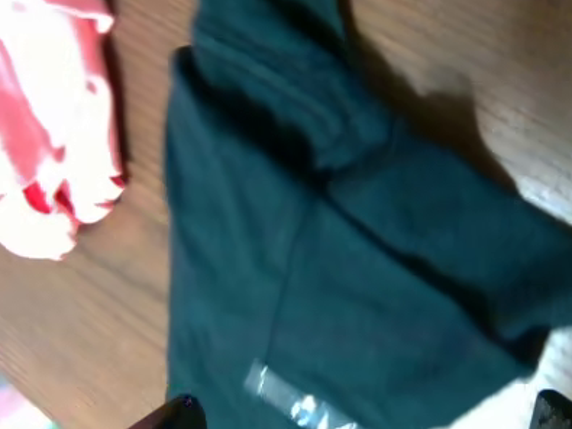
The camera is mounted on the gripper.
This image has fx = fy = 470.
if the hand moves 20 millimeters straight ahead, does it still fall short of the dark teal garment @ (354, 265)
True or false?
true
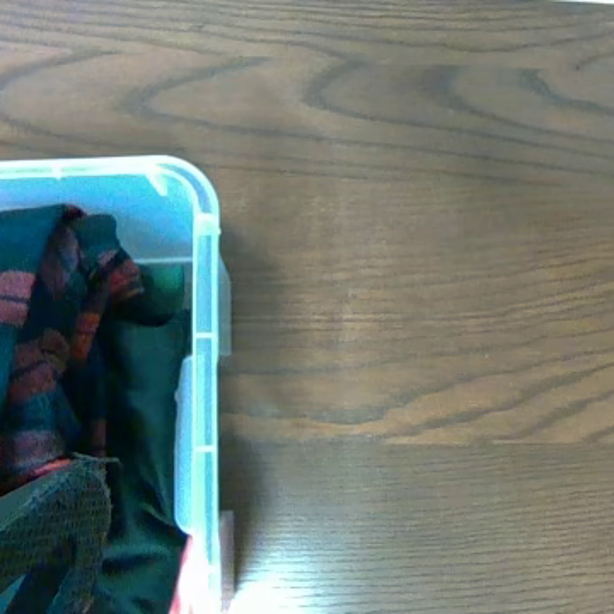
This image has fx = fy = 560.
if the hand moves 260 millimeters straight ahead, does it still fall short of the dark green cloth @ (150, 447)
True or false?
false
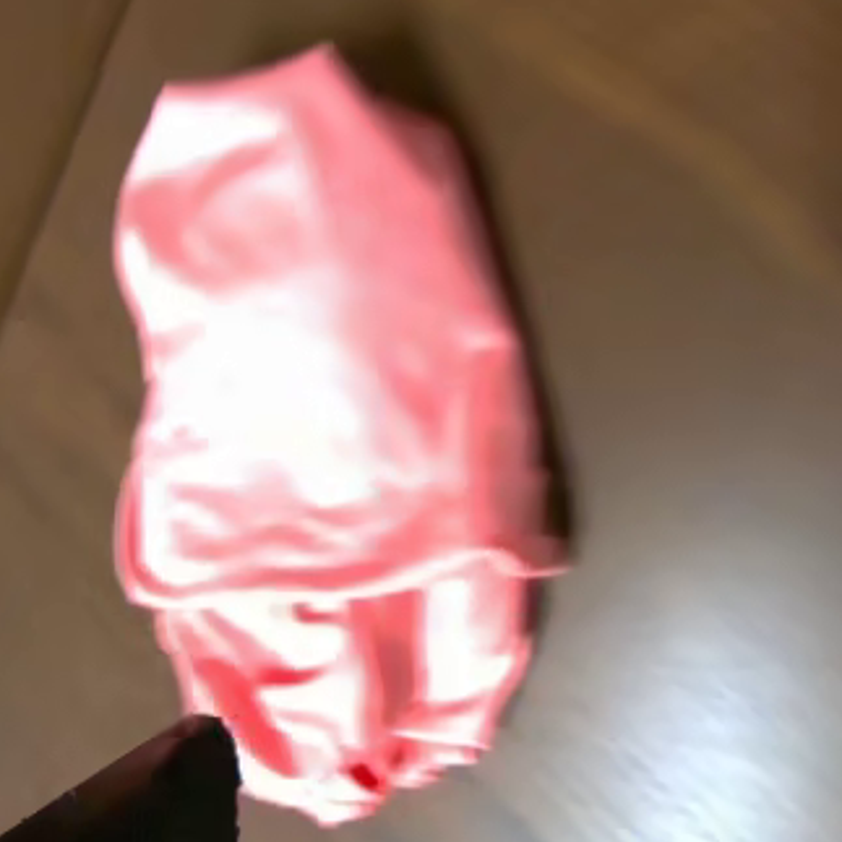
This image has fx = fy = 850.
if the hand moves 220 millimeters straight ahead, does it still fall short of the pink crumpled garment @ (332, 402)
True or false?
false
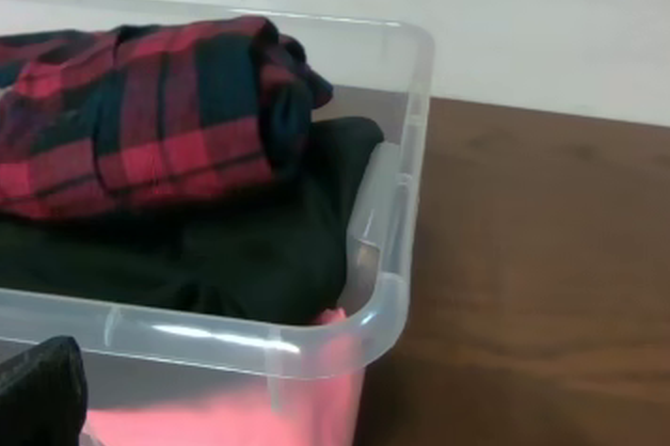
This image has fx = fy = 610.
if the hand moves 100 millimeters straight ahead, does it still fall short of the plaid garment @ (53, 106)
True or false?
true
